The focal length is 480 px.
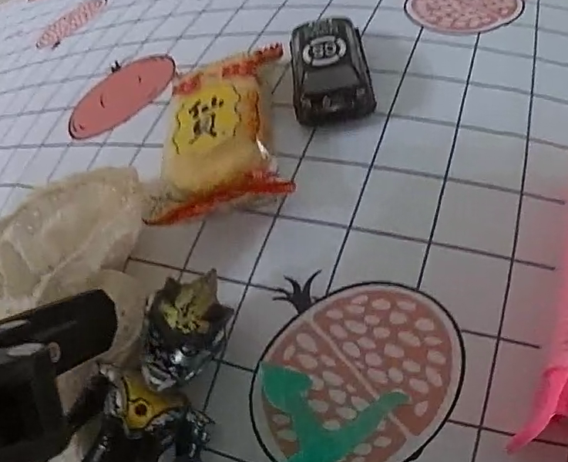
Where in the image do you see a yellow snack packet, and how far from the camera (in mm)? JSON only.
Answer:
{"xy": [220, 130], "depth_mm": 181}

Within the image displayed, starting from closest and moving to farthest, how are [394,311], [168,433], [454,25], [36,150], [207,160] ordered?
[168,433] → [394,311] → [207,160] → [454,25] → [36,150]

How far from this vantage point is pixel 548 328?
0.132 m

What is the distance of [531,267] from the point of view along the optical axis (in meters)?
0.144

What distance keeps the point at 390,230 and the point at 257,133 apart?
64mm

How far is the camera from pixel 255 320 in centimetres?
16.2

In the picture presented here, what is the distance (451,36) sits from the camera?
0.717ft

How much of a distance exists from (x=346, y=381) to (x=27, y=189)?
21.5 cm

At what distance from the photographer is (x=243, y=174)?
0.172 metres

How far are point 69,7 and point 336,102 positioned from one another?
0.361 m

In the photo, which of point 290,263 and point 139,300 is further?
point 290,263

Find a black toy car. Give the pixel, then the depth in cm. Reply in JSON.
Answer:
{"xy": [331, 72], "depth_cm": 18.5}

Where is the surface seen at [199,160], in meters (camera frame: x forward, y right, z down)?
(0.176, -0.032, -0.027)

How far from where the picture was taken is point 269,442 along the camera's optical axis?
13.9 cm

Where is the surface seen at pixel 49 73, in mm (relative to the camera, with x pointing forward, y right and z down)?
(322, -185, -127)

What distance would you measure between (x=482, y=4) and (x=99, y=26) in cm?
28.0

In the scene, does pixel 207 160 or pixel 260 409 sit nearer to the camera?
pixel 260 409

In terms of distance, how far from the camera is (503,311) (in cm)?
13.9

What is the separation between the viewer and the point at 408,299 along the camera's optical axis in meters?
0.151

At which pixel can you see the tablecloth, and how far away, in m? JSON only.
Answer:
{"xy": [458, 153], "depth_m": 0.177}
